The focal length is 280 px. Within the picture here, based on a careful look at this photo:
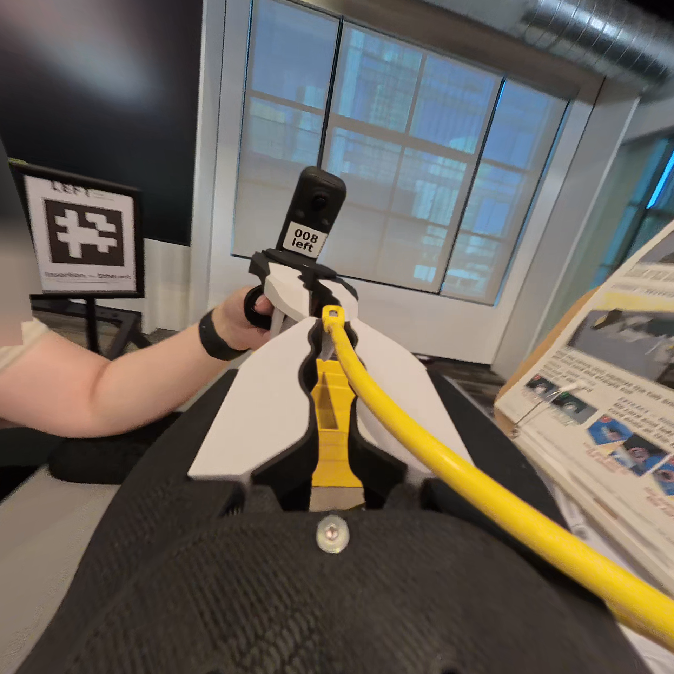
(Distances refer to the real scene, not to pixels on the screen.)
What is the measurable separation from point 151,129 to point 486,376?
341.0cm

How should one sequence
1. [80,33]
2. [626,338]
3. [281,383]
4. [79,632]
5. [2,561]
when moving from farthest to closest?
1. [80,33]
2. [626,338]
3. [2,561]
4. [281,383]
5. [79,632]

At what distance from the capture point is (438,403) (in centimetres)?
8.2

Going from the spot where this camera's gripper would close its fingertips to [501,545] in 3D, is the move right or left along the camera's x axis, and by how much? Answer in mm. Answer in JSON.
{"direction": "right", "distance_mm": 30}

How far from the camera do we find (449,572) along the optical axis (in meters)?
0.045

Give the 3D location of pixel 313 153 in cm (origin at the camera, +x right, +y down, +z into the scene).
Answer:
(-21.9, -169.9, 261.5)

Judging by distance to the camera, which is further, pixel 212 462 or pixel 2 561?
pixel 2 561

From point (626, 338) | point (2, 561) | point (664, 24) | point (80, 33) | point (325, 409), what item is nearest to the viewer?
point (2, 561)

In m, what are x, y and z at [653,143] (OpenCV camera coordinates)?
(2.808, -1.716, 2.506)

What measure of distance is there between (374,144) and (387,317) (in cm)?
168.5

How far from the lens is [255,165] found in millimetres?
2579

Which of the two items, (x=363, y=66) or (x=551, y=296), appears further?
(x=551, y=296)

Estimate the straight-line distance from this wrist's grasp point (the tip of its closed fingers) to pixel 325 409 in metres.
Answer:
0.356

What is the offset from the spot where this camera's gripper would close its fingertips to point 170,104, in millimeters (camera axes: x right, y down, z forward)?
(-673, -936, 1002)

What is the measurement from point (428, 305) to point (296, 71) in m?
2.469

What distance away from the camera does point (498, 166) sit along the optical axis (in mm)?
2865

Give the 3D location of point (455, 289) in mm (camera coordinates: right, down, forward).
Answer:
(1338, -543, 3203)

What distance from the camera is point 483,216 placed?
3.001m

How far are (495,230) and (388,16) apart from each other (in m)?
2.086

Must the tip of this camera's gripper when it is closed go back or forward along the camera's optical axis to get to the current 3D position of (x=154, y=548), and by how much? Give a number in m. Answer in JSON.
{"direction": "back", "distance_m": 0.093}

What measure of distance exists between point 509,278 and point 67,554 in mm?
3737

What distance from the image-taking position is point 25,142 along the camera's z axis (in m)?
1.116

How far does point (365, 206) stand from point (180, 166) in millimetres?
1961

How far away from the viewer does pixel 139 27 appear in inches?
41.80

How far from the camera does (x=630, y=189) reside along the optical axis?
8.693 feet

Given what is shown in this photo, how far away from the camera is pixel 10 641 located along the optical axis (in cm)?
20.1

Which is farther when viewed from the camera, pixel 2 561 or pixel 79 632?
pixel 2 561
